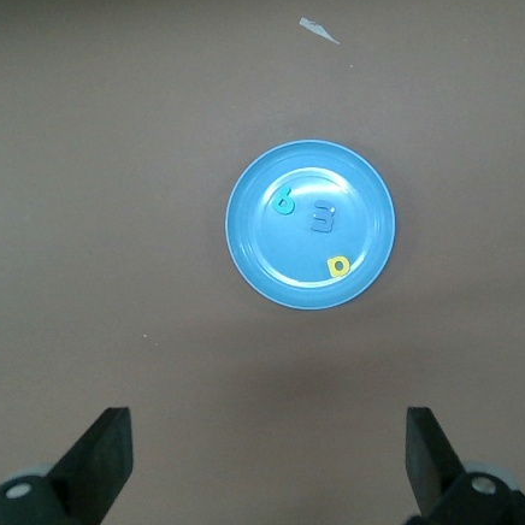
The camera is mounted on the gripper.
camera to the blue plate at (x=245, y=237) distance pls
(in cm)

Depth: 55.6 cm.

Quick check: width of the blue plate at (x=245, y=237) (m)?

Looks like 0.196 m.

